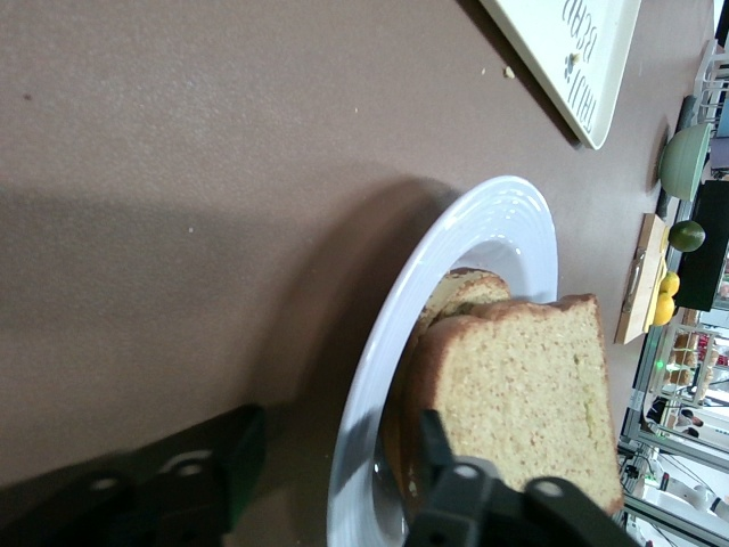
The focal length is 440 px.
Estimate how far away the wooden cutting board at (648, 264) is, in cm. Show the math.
Physical size ~ 24.0 cm
Edges: (628, 342), (661, 220)
Size in pixels = sqrt((661 - 628)**2 + (342 - 220)**2) = 126 px
Depth = focal length * physical size / size in pixels = 440 * 24.0 / 126 = 83.8 cm
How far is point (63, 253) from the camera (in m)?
0.099
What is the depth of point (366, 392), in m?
0.146
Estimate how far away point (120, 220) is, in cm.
10.7
